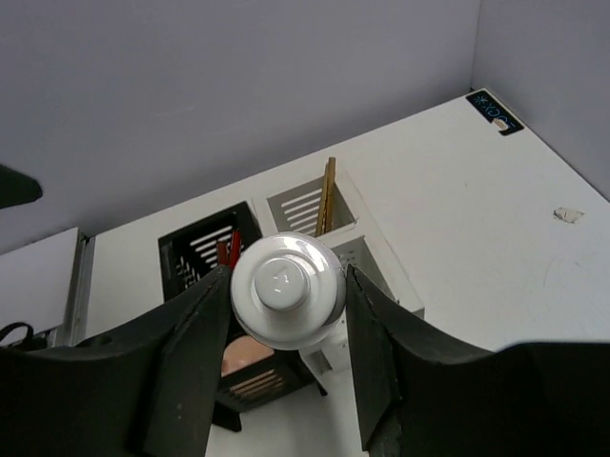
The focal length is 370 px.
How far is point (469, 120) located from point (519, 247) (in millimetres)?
240

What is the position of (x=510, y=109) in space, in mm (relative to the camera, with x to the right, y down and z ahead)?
(318, -194, 573)

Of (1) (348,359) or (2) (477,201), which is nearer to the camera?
(1) (348,359)

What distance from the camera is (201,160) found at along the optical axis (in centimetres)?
62.2

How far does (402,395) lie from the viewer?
0.063 metres

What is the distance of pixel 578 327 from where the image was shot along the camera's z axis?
0.377 meters

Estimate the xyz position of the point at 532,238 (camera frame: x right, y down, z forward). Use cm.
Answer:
(27.3, 0.5, 44.5)

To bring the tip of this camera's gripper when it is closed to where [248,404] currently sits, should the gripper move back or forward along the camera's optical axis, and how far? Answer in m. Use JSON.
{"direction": "forward", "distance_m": 0.235}

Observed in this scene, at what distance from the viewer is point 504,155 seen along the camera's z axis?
0.526 m

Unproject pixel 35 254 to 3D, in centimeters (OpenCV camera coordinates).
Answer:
(-46.5, 3.5, 63.7)

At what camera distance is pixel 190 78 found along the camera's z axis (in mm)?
518

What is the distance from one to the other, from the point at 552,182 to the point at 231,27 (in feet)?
1.528

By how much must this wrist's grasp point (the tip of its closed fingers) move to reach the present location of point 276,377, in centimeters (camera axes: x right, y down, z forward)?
(-2.0, 11.7, 19.7)

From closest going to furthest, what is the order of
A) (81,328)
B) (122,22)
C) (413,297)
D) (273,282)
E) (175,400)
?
(175,400) < (273,282) < (413,297) < (122,22) < (81,328)

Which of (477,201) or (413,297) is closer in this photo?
(413,297)

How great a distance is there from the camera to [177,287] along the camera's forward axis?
36.8cm

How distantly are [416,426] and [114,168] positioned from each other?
636mm

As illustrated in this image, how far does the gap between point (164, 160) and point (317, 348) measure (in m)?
0.432

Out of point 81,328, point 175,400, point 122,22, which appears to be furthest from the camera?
point 81,328

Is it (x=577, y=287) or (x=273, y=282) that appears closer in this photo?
(x=273, y=282)

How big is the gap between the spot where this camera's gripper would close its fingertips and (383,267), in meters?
0.192

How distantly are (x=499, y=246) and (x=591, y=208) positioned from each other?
0.121 metres

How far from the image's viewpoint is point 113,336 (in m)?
0.080

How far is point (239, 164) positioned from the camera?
648 millimetres

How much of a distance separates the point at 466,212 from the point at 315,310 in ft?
1.396

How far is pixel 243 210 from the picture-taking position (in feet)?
1.326

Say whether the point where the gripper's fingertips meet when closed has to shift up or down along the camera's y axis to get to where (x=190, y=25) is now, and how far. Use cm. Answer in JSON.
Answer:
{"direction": "up", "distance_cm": 28.2}
